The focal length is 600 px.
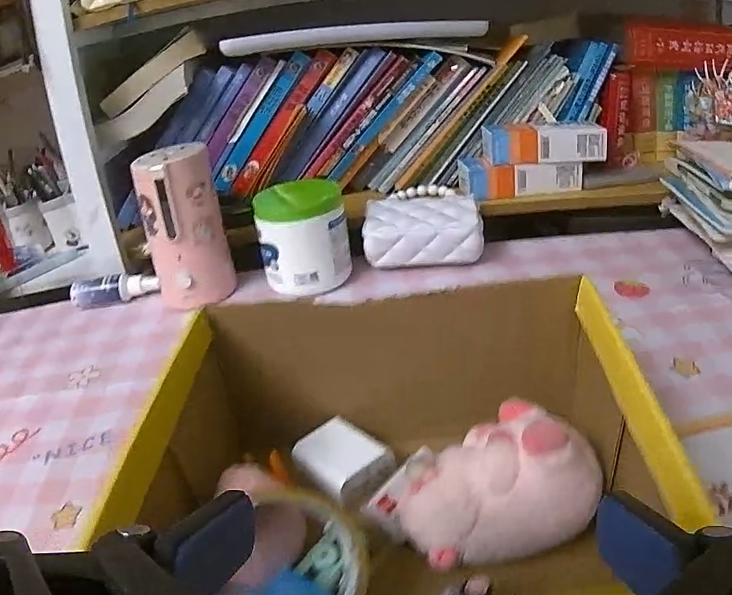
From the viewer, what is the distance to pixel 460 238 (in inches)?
23.88

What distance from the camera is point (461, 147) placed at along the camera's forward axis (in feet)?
2.351

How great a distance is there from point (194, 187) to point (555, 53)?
463mm

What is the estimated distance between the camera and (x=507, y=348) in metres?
0.361

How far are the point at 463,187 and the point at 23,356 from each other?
545 millimetres

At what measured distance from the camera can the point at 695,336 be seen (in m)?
0.469

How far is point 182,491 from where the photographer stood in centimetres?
29.7

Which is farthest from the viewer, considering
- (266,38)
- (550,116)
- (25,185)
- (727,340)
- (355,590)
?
(25,185)

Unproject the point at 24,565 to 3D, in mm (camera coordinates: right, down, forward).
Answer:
(-51, 37, 71)

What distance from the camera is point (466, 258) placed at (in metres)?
0.620

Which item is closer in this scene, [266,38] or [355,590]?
[355,590]

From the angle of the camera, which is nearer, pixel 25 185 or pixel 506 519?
pixel 506 519

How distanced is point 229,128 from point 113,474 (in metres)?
0.549

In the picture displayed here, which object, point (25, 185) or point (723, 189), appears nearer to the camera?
point (723, 189)

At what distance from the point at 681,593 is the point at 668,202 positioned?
707 millimetres

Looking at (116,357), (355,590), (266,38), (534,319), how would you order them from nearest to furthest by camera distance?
(355,590)
(534,319)
(116,357)
(266,38)

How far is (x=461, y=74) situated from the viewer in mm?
683

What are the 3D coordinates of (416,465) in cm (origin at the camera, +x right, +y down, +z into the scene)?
(2.6, 8.8, 30.6)

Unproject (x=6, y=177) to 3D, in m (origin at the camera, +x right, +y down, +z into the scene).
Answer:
(-0.600, -0.210, 0.856)

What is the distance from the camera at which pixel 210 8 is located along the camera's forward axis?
65.9cm

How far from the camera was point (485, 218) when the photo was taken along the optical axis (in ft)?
2.274

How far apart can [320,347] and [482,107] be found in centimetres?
45.4

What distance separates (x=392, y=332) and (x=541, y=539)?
15.1 cm
